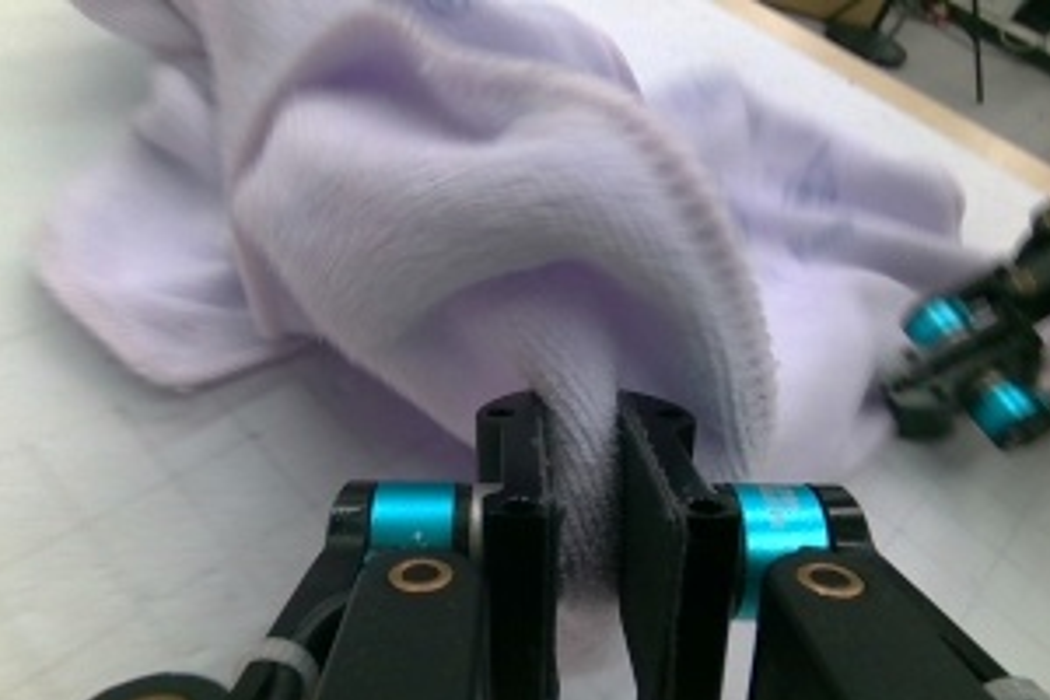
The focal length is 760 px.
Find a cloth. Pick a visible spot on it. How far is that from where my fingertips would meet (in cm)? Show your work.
Where the fingertips would meet: pixel (569, 470), depth: about 11.4 cm
Cloth: pixel (404, 183), depth: about 10.9 cm
Ahead = object depth - fingertip depth = 10.9 - 11.4 = -0.5 cm
Right of the fingertips: about -2.4 cm
Down from the fingertips: about -4.1 cm
Straight-line distance = sqrt(ahead^2 + right^2 + down^2) = sqrt((-0.5)^2 + (-2.4)^2 + (-4.1)^2) = 4.8 cm
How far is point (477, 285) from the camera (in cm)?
11.1
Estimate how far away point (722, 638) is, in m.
0.08
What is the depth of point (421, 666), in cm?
5.9
